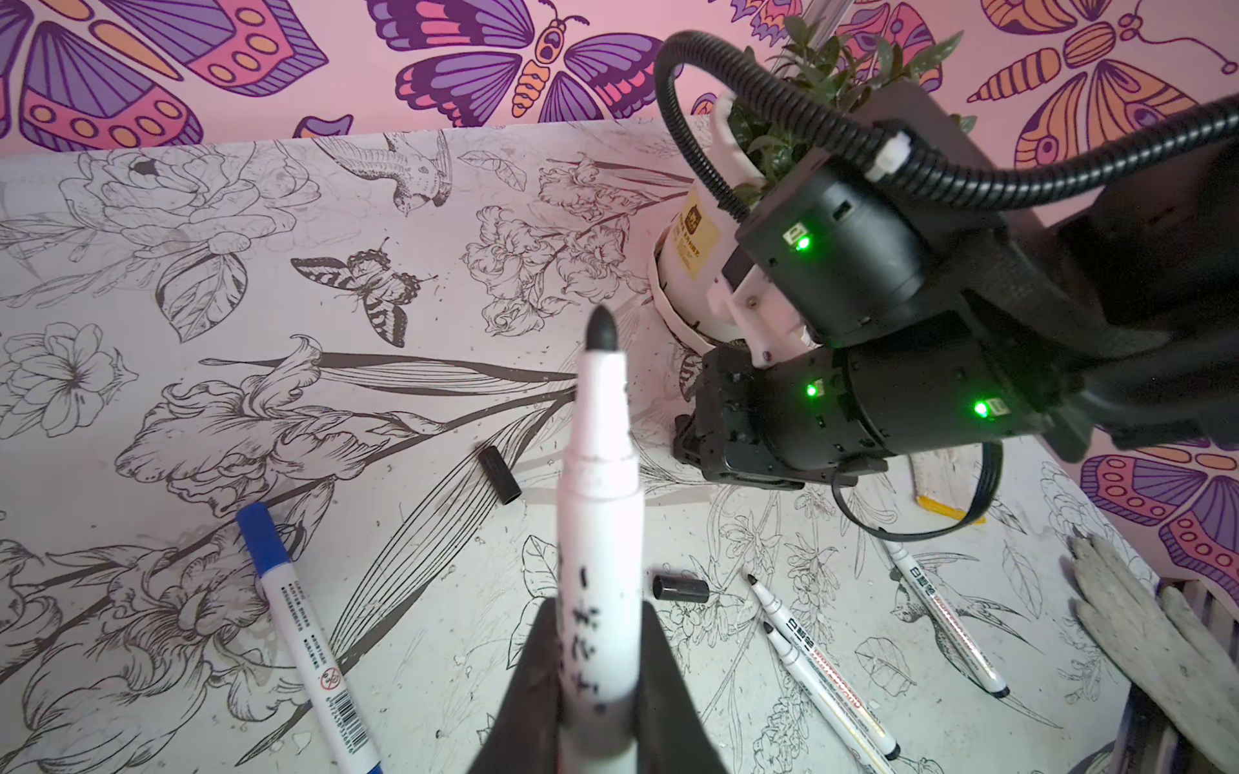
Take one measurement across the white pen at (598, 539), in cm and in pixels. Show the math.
Actual size ≈ 1.2 cm
Edge pixels: (558, 539), (642, 539)
Apparent size = 642 − 558 = 84 px
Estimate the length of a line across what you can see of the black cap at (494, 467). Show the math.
Actual size ≈ 3.6 cm
Edge pixels: (484, 448), (513, 500)
Apparent size = √((513 − 484)² + (500 − 448)²) = 60 px
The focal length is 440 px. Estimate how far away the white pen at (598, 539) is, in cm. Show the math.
Distance from the camera = focal length × actual size ÷ apparent size = 440 × 1.2 ÷ 84 = 6.3 cm
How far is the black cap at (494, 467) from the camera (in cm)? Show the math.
Distance from the camera = focal length × actual size ÷ apparent size = 440 × 3.6 ÷ 60 = 26.4 cm
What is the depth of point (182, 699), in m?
0.192
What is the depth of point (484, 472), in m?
0.280
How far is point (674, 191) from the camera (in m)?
0.496
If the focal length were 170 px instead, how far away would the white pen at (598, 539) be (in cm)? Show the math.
Distance from the camera = focal length × actual size ÷ apparent size = 170 × 1.2 ÷ 84 = 2.4 cm
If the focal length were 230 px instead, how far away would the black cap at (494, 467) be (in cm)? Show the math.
Distance from the camera = focal length × actual size ÷ apparent size = 230 × 3.6 ÷ 60 = 13.8 cm
